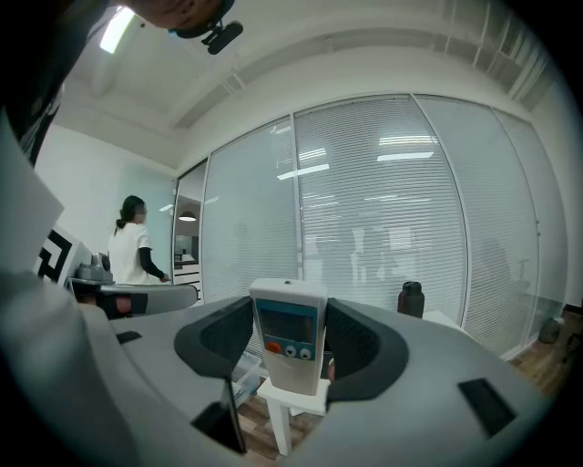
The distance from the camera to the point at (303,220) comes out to 909 mm.
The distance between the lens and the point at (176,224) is 1862 mm.
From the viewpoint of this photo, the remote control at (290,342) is 84 mm away.
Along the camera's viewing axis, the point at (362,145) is 790 mm out.
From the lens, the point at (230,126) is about 1447 mm away.
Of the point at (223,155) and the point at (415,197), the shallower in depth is the point at (415,197).
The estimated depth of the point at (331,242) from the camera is 822 mm.
